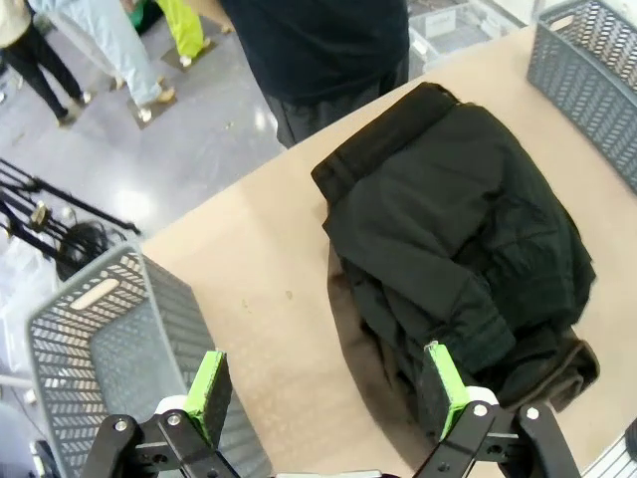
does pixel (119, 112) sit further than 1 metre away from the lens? yes
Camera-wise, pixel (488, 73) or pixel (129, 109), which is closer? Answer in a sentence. Pixel (488, 73) is closer to the camera.
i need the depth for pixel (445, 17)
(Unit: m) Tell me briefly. Around 1.64 metres.
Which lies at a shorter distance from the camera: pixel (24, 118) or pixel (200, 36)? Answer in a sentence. It's pixel (200, 36).
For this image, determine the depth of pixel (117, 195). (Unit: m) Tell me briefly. About 1.71 metres.
